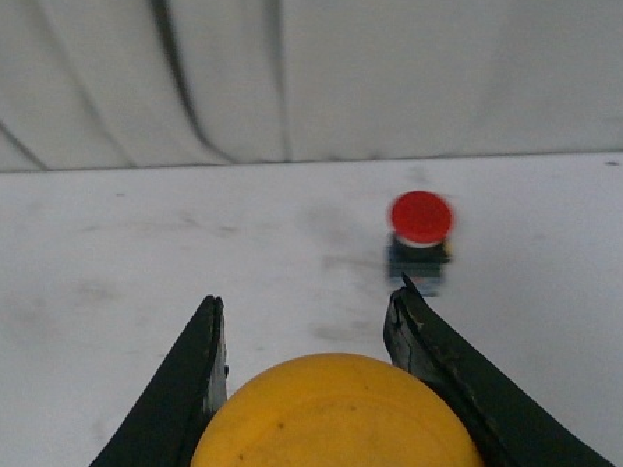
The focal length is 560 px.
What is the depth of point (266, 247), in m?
0.431
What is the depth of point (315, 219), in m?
0.437
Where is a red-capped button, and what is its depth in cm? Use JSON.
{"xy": [421, 216], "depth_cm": 33.2}
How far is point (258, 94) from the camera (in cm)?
38.6
